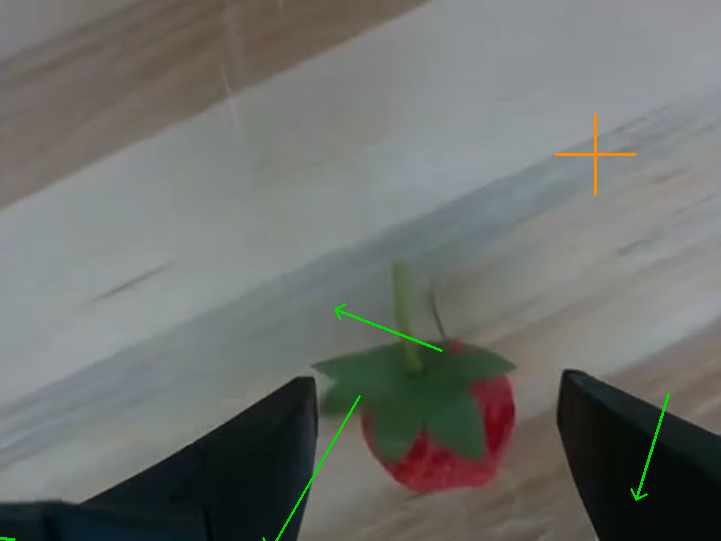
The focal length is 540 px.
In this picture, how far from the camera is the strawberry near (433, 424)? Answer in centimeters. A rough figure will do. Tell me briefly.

Its depth is about 11 cm.

